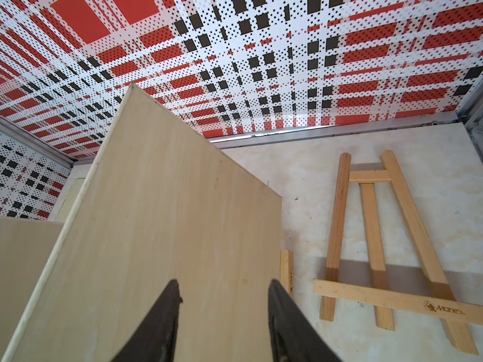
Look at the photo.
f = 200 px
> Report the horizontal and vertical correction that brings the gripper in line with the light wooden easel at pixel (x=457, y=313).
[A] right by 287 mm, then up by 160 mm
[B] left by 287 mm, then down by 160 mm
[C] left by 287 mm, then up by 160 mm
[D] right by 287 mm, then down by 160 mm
D
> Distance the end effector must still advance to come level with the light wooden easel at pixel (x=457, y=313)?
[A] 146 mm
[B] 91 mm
B
